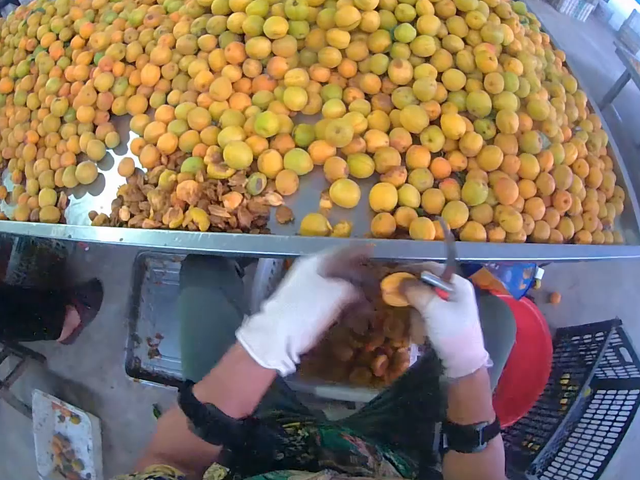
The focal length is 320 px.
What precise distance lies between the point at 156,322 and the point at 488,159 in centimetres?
86.3

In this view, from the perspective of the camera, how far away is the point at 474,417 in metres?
0.267

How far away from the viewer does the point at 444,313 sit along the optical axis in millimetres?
292

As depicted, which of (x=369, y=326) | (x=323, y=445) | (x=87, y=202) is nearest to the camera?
(x=323, y=445)

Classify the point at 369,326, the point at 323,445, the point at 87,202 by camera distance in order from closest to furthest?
the point at 323,445 → the point at 87,202 → the point at 369,326

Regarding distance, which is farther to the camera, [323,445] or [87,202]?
[87,202]

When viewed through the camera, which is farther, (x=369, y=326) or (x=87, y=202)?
(x=369, y=326)

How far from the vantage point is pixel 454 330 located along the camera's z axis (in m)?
0.291

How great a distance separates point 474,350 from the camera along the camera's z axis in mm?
282

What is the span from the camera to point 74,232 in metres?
0.393

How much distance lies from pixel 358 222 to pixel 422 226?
0.332ft

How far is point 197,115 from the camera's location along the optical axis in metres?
0.483

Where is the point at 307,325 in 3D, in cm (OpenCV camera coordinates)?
(-1.1, 7.5, 26.9)

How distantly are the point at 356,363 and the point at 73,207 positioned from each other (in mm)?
621

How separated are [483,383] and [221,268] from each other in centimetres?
39.1

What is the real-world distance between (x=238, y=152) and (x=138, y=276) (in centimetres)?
58.1

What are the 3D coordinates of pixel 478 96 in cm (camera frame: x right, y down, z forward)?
(27.7, -24.6, 45.5)

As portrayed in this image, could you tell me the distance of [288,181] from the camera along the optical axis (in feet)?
1.488

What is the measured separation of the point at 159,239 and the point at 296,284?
0.227m

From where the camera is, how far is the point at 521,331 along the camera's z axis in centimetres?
64.1

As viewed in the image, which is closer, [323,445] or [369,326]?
[323,445]

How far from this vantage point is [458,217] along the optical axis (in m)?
0.435

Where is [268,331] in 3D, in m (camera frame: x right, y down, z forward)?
(-0.044, 0.080, 0.261)
